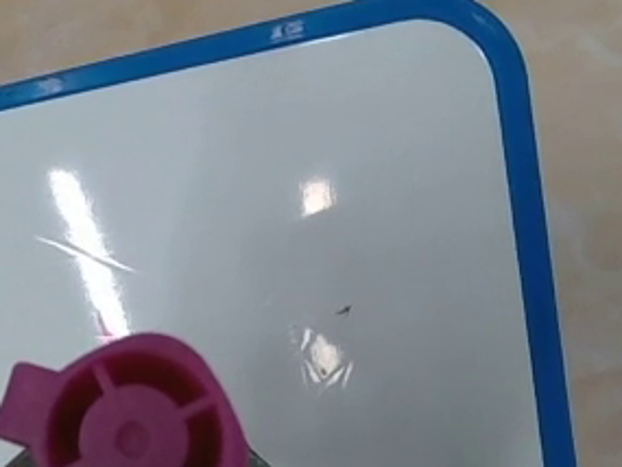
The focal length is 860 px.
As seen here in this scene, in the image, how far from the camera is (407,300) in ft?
0.606

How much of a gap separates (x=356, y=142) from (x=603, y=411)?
0.144 m

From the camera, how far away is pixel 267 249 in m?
0.190

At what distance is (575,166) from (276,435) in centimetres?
16.2

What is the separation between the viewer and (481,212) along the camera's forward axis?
0.177m

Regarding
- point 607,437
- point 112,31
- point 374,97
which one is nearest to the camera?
point 374,97

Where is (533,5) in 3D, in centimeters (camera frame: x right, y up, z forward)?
(8.1, 8.4, 33.8)

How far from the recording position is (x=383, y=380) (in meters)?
0.190

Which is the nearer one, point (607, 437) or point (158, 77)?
point (158, 77)

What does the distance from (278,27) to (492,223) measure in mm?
58

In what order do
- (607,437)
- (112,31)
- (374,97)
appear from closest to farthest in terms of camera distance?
1. (374,97)
2. (607,437)
3. (112,31)

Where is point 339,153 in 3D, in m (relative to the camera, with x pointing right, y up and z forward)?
(0.005, 0.016, 0.182)

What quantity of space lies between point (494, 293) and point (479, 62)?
0.150ft

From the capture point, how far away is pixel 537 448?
0.605 feet

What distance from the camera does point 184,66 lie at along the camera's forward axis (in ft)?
0.606

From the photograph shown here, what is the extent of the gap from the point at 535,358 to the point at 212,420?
0.120 m

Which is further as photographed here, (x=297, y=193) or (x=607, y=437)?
(x=607, y=437)

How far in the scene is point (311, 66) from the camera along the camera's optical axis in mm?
179

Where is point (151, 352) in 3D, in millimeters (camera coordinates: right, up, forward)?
(-14, -10, 72)

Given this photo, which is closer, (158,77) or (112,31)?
(158,77)

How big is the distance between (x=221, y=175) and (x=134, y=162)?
0.070 feet

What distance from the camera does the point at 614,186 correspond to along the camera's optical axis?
0.303 meters

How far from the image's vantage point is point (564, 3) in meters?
0.335
